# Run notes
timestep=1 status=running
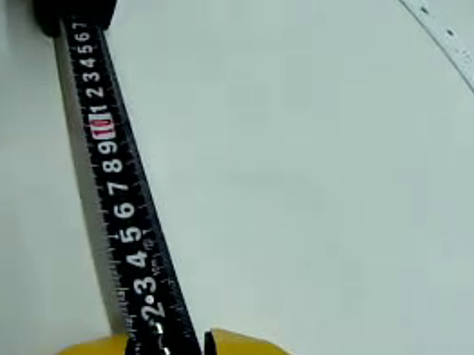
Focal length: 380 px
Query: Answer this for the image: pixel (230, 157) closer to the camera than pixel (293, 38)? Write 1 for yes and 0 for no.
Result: 1
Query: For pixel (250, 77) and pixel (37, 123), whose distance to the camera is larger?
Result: pixel (250, 77)
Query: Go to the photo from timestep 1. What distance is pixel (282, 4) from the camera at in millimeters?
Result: 256 millimeters
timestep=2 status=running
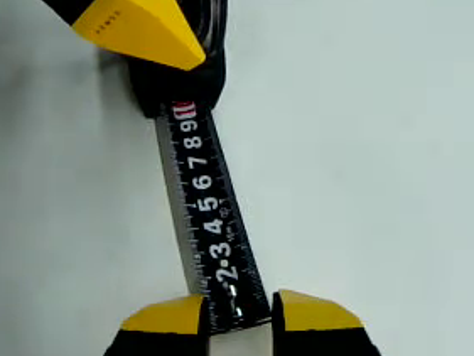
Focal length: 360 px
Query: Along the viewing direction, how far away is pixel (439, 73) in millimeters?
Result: 209 millimeters
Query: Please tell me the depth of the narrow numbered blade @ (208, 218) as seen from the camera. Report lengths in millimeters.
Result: 139 millimeters
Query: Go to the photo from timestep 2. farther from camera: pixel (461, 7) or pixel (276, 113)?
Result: pixel (461, 7)
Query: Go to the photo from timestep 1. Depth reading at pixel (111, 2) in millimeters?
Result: 182 millimeters
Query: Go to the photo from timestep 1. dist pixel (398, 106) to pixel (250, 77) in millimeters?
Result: 108 millimeters
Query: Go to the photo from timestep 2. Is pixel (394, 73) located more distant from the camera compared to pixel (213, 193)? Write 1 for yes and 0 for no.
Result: 1
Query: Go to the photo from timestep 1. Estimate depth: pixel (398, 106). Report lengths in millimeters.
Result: 241 millimeters
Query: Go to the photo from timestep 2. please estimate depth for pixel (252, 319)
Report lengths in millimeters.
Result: 124 millimeters
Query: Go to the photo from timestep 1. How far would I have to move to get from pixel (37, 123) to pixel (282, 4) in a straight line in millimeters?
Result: 190 millimeters
